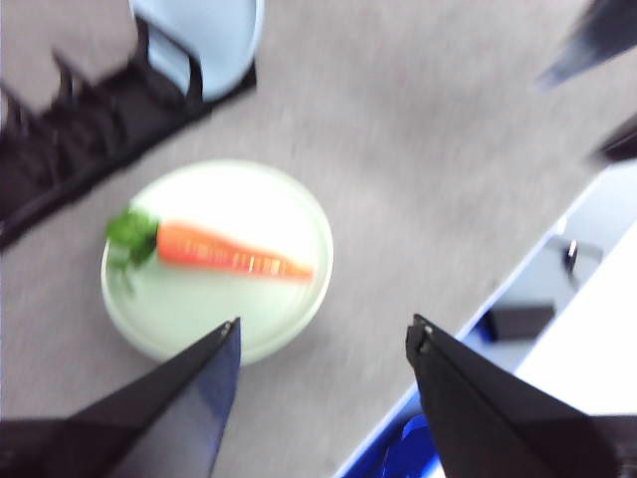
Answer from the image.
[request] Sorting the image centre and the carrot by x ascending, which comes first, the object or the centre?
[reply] the object
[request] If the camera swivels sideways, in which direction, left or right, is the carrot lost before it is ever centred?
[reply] right
